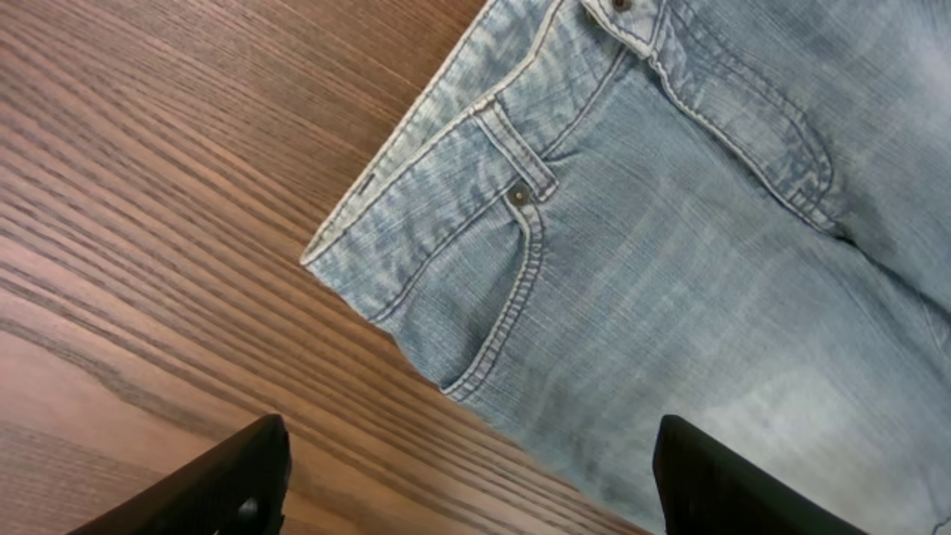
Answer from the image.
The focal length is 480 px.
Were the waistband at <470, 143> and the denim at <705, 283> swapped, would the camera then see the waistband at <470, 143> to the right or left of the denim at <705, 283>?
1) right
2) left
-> 1)
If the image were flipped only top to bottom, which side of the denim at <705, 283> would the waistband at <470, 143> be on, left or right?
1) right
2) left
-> 2)
